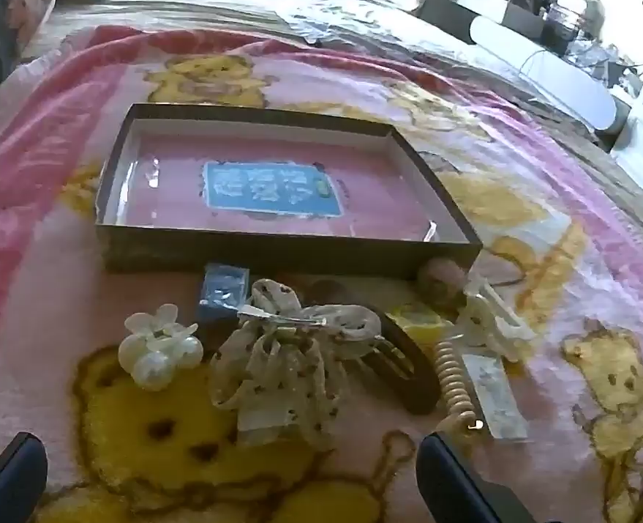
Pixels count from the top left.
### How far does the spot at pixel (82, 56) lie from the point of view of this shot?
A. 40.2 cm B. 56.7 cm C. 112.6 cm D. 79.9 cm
B. 56.7 cm

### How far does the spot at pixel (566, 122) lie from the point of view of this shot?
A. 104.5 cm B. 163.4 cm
A. 104.5 cm

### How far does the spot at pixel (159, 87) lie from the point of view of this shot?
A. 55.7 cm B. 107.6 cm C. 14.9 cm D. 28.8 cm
A. 55.7 cm

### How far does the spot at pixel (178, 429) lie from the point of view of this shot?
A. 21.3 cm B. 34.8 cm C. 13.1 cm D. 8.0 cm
A. 21.3 cm

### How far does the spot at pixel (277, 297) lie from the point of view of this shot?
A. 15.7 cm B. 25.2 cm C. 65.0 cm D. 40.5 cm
B. 25.2 cm

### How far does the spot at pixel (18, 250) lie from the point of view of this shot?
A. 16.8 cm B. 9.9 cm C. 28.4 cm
C. 28.4 cm

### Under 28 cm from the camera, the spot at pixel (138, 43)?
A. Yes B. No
B. No

